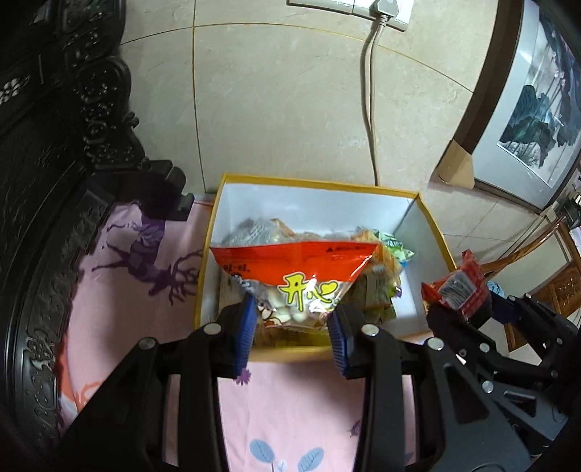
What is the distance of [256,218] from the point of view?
0.370 meters

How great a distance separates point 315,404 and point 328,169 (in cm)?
38.5

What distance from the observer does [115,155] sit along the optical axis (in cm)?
26.1

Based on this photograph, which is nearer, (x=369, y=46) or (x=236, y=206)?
(x=369, y=46)

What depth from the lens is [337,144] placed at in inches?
14.10

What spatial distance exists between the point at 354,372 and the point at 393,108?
1.218 ft

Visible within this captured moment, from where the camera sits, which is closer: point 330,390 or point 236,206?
point 330,390

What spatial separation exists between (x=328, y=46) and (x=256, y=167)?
247 mm

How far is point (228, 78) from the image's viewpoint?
0.863 feet

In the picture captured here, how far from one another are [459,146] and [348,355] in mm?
428

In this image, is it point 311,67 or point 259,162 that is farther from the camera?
point 259,162

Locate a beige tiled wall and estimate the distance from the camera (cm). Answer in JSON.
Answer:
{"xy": [283, 120], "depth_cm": 32.4}

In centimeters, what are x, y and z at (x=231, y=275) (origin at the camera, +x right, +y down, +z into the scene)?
(-2.6, 2.0, 9.7)

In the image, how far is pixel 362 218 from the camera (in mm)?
369

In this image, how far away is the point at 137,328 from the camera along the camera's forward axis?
0.813 feet

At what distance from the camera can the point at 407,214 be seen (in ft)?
1.193

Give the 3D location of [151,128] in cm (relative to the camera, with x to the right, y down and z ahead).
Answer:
(-24.6, -18.3, 31.2)

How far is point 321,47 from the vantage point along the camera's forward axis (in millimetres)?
228

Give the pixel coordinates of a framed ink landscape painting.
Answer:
(537,120)
